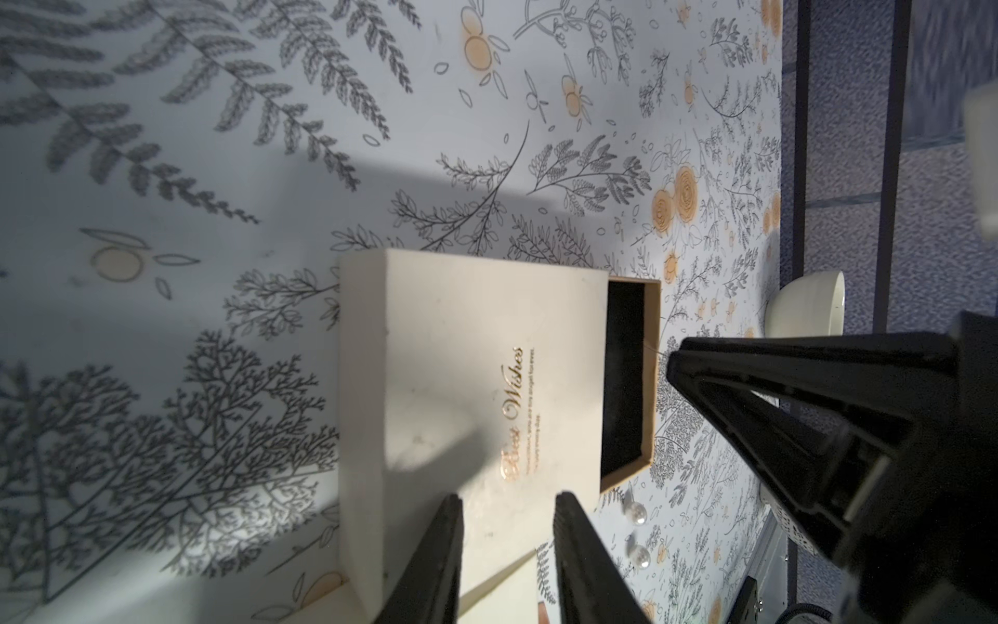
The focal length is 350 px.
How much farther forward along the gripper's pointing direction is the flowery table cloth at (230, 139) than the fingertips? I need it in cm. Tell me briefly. Approx. 3.5 cm.
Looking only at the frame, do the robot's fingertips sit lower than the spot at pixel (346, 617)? No.
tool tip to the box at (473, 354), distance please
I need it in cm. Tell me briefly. About 4.0 cm straight-line.
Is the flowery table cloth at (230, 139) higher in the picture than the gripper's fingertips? Yes.
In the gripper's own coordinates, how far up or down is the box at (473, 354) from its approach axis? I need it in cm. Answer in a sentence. The TCP, moving up or down in the gripper's frame to center on the box at (473, 354), needs to go 3.4 cm up.
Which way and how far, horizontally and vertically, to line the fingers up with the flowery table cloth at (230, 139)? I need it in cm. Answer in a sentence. 6.8 cm left and 8.4 cm up should do it.
